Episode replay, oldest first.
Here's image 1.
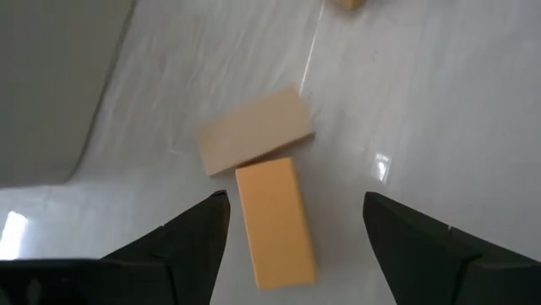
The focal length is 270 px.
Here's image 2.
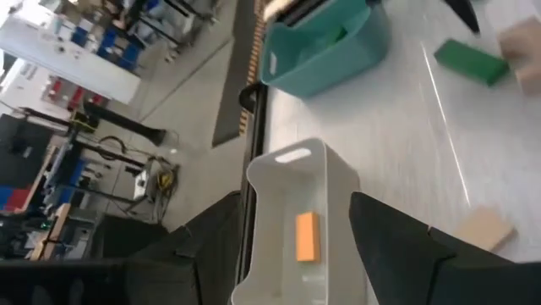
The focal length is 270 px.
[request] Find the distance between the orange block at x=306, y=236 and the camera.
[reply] 36.2 centimeters
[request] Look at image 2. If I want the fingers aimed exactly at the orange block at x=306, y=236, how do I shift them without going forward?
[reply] right by 3.3 centimeters, down by 16.8 centimeters
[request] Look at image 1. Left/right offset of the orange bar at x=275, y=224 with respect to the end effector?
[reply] left by 0.9 centimeters
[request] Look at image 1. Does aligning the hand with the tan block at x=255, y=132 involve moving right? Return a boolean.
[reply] false
